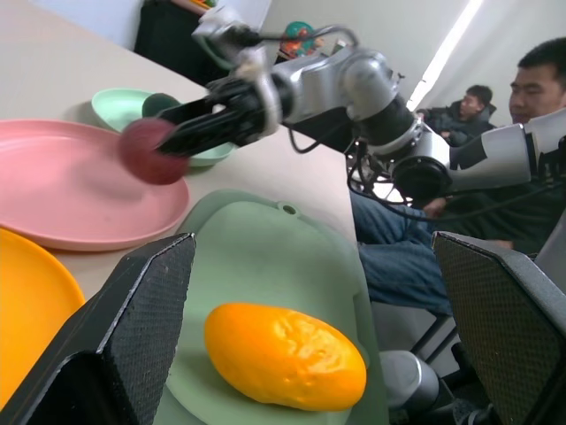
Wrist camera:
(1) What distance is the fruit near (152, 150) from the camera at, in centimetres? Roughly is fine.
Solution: 30 cm
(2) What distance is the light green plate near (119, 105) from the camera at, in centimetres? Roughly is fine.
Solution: 49 cm
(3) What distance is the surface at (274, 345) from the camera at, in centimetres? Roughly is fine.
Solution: 20 cm
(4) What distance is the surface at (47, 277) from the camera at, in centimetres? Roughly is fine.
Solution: 21 cm
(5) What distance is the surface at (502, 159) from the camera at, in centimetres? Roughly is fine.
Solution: 38 cm
